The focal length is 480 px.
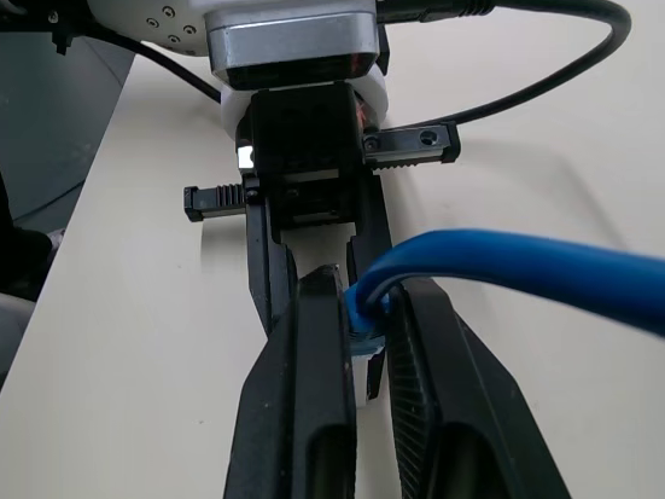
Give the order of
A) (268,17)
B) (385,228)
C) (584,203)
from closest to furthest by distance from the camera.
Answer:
(268,17) < (385,228) < (584,203)

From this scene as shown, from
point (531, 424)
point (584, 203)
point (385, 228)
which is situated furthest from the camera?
point (584, 203)

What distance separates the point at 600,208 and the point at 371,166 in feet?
0.403

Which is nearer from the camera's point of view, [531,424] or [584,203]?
[531,424]

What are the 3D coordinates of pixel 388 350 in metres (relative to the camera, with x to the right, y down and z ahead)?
(0.010, 0.018, 0.084)

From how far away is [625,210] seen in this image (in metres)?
0.219

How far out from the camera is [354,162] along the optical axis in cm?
15.2

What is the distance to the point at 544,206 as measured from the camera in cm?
21.9

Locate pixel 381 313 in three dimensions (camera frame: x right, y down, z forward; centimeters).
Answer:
(0.8, 1.1, 8.3)

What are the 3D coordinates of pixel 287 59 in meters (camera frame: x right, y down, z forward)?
(-0.010, -0.042, 0.104)

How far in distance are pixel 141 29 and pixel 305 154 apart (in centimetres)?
13.9

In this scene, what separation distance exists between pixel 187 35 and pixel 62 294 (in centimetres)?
13.4

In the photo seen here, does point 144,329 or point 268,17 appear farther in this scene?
point 144,329

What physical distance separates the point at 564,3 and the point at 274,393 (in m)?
0.137

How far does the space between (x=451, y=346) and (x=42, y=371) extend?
0.164 m

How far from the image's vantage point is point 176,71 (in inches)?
10.09

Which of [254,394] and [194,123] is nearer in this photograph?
[254,394]

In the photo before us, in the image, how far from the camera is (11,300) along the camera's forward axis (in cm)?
31.7

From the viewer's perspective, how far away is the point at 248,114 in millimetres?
161

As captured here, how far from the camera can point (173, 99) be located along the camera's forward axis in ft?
0.886

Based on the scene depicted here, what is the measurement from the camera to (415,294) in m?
0.079

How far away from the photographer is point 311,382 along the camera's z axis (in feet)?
0.212
